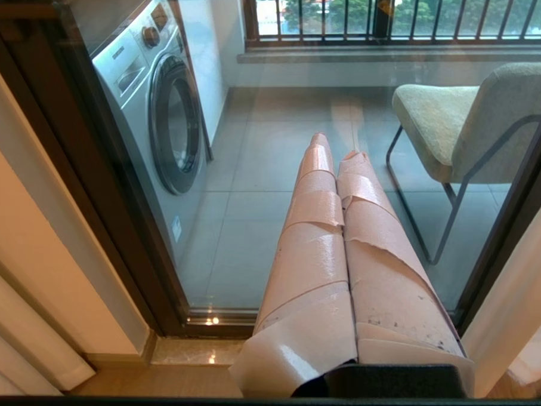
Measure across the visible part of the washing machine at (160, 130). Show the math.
Physical size: about 17.3 cm
Opposite edges: (125, 144), (201, 115)
Apparent size = sqrt((201 - 125)^2 + (144 - 115)^2) = 81 px
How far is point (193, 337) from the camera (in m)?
1.356
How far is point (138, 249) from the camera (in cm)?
95.7
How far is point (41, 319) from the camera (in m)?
0.968
